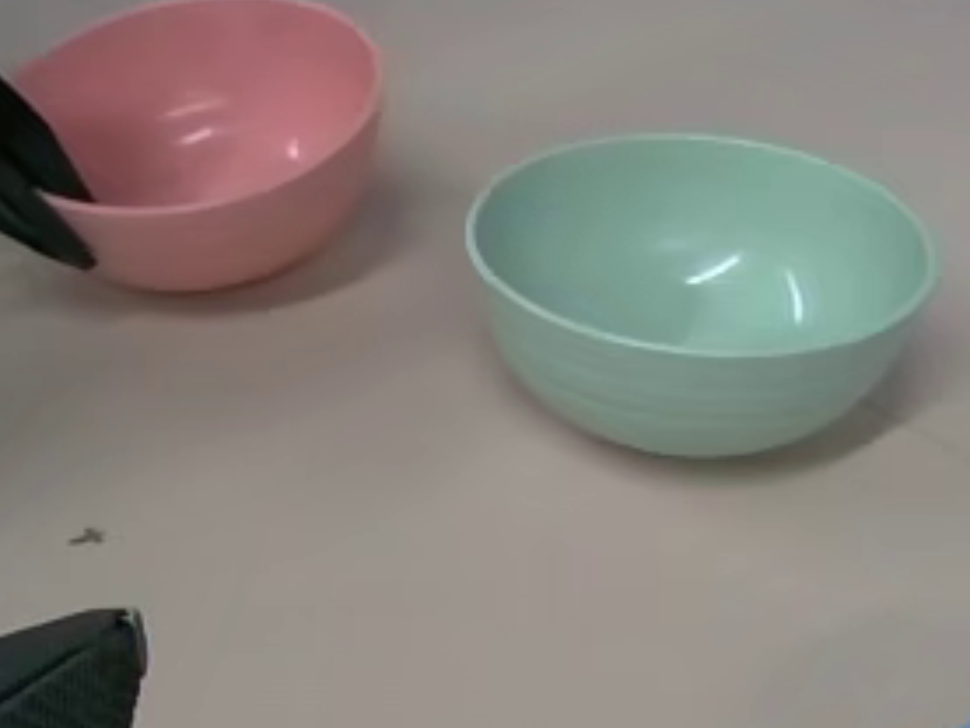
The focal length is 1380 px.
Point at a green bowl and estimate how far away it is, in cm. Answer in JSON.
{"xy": [695, 292], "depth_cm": 43.6}
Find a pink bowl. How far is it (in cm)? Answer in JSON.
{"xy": [215, 117], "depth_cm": 50.0}
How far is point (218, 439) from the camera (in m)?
0.388
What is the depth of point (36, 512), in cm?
36.2
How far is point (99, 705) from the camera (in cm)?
9.4
